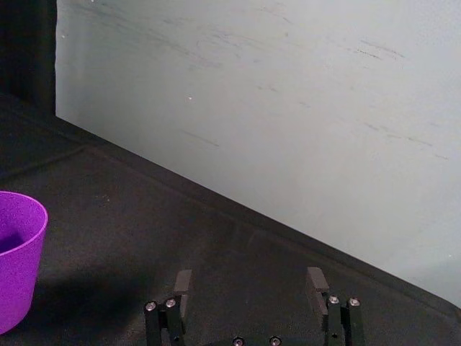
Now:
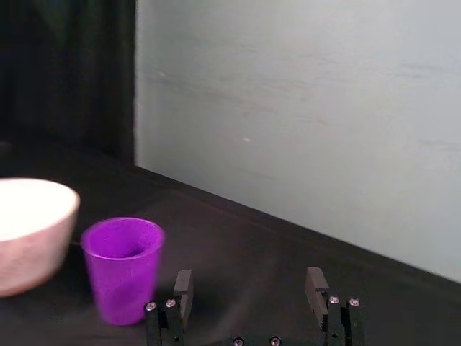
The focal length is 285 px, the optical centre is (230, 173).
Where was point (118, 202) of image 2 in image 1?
[12, 158]
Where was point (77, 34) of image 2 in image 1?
out of view
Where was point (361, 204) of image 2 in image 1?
[299, 180]
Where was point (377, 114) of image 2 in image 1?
[329, 90]
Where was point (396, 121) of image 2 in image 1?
[346, 100]
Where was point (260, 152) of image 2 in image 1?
[203, 114]
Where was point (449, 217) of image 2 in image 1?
[375, 200]
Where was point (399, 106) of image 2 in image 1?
[351, 85]
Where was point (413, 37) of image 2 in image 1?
[377, 11]
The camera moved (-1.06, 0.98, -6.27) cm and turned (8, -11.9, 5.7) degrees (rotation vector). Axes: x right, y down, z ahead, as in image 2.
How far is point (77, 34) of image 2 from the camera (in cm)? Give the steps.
In image 1: out of view, so can't triangulate
Depth by eye: about 78.2 cm
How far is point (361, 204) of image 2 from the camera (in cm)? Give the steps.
In image 1: (299, 180)
Lens distortion: small
With the camera's turn undone = (299, 180) rotated by (-8, 11.9, -5.7) degrees = (370, 212)
Parallax in x = 370 - 361 = 9 px, too small to triangulate
Depth by eye: about 70.8 cm
